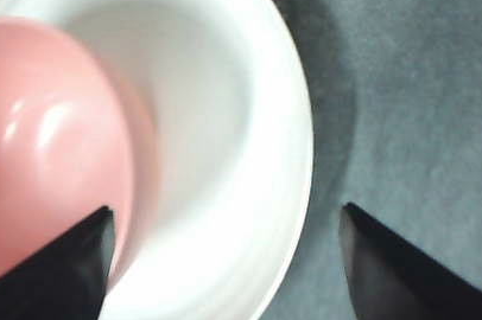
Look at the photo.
Does the direction the gripper faces take it within 2 cm of the white plate at (160, 1)?
Options: Yes | No
No
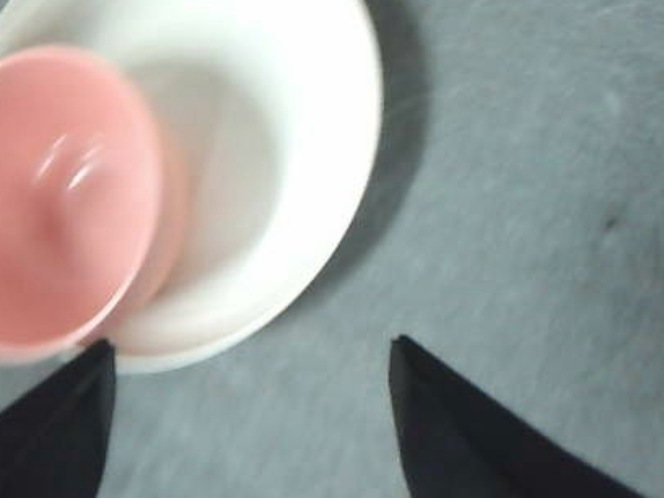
Does the direction the gripper faces take it within 1.8 cm of the white plate at (223, 8)?
Options: No | Yes
No
